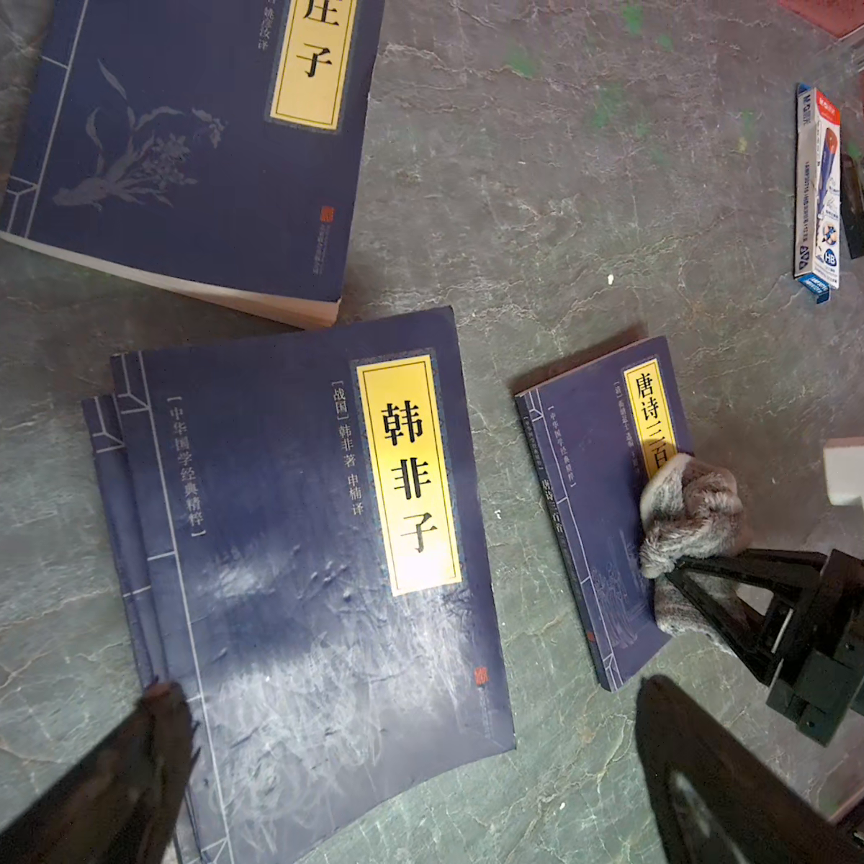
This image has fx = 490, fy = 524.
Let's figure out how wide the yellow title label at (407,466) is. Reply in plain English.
The yellow title label at (407,466) is roughly 29 mm across.
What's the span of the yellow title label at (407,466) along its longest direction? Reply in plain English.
Taking its longest dimension, the yellow title label at (407,466) measures about 89 mm.
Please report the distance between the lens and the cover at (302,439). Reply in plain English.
The camera's distance to the cover at (302,439) comes out to 189 mm.
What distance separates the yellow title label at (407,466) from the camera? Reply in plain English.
The distance from the camera to the yellow title label at (407,466) is 197 mm.
